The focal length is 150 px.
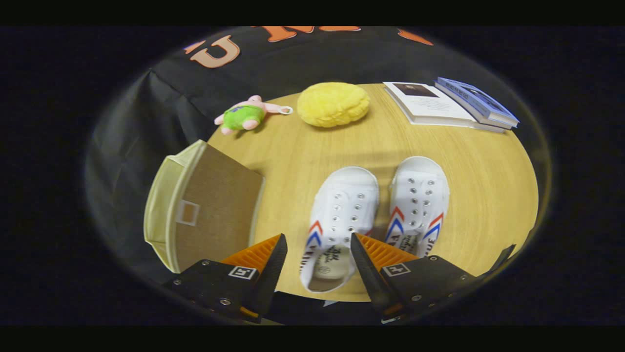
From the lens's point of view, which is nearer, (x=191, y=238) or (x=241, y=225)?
(x=191, y=238)

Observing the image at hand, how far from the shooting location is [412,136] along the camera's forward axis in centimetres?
20.8

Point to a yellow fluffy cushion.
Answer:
(333, 104)

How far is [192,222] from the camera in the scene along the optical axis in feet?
0.49

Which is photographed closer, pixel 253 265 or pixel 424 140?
pixel 253 265

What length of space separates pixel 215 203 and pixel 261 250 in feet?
0.42

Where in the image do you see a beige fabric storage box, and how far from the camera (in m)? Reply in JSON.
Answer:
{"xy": [204, 205], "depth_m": 0.169}

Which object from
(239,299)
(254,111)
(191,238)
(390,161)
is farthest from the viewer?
(254,111)

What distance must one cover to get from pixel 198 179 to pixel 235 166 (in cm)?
7.3

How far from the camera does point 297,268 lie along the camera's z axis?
18.6 cm

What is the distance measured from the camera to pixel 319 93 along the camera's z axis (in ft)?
0.78

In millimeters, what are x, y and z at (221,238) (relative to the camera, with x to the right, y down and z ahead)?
(-134, 87, 190)

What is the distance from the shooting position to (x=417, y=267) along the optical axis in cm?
6.1

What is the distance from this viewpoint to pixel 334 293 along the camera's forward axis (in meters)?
0.15

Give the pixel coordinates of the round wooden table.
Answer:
(342, 146)

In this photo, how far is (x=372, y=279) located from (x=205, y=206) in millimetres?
213

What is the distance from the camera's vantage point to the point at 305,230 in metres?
0.21

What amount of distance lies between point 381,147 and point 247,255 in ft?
0.81

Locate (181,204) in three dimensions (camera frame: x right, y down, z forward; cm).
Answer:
(-16.1, 2.7, 13.6)

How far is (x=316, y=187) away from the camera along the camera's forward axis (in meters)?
0.23
